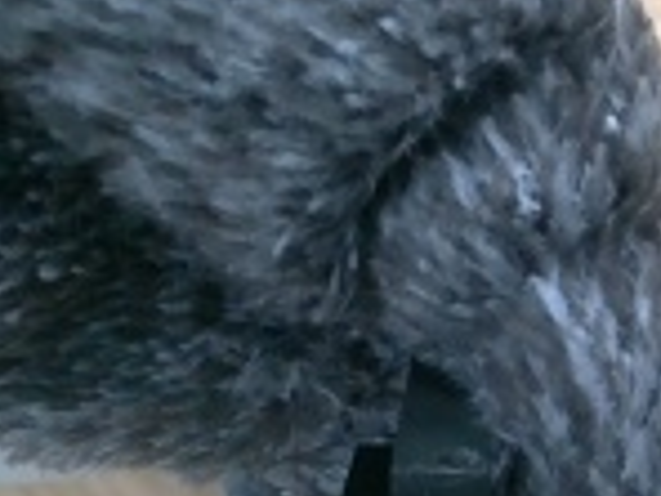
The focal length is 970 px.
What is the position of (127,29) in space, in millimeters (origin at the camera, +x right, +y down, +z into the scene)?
(-16, -17, 83)

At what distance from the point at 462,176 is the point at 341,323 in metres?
0.022

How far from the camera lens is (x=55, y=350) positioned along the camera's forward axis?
0.317ft

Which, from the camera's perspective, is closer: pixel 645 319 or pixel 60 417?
pixel 645 319

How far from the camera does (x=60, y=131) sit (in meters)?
0.089

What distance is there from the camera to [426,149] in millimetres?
87

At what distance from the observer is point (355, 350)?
10.1 centimetres

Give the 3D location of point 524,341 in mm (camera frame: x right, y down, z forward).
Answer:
(17, 8, 81)

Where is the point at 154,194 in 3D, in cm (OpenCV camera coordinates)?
(-1.5, -0.5, 9.1)

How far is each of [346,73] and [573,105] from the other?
2.0 cm

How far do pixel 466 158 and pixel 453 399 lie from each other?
0.070ft

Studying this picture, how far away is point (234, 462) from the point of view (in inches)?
4.47

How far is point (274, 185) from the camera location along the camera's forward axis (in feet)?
0.289

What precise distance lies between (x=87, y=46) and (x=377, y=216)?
0.028m

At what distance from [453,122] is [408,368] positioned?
0.077ft

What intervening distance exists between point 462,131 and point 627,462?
1.27 inches

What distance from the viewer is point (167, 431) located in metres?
0.105

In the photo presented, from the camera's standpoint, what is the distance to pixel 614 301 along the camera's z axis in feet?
0.260

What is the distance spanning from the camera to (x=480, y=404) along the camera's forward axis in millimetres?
84

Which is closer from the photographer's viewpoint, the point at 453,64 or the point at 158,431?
the point at 453,64
